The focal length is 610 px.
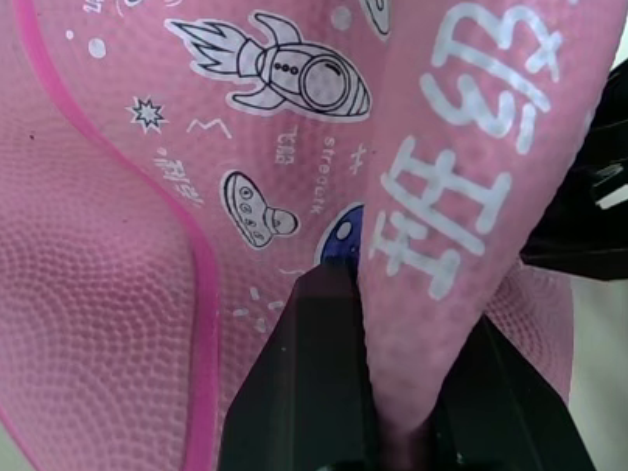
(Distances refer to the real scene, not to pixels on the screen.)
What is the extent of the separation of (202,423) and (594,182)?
96 mm

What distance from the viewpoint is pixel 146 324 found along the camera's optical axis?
0.10 meters

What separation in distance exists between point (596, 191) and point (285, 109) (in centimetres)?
7.8

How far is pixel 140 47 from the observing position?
10.1 cm

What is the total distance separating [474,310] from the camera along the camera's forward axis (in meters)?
0.06

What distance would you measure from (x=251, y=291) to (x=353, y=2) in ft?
0.17

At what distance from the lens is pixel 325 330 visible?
6.7 centimetres

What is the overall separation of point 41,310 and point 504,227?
83 millimetres

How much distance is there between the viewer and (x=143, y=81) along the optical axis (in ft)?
0.34

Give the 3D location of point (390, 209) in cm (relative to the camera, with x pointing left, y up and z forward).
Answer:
(-0.7, 0.3, 5.9)

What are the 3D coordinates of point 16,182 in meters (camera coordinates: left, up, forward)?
(0.058, 0.010, 0.118)

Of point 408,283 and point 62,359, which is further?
point 62,359

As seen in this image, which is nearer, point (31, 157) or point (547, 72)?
point (547, 72)

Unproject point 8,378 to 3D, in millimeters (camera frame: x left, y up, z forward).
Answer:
(53, -25, 105)

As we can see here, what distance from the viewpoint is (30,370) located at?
0.10 metres

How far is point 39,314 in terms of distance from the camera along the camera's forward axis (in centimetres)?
10.7

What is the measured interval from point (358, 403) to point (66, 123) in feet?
0.28

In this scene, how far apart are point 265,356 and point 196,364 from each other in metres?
0.04

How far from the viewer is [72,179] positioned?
0.12m

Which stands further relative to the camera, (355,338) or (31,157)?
(31,157)

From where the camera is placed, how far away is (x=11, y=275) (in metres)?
0.11
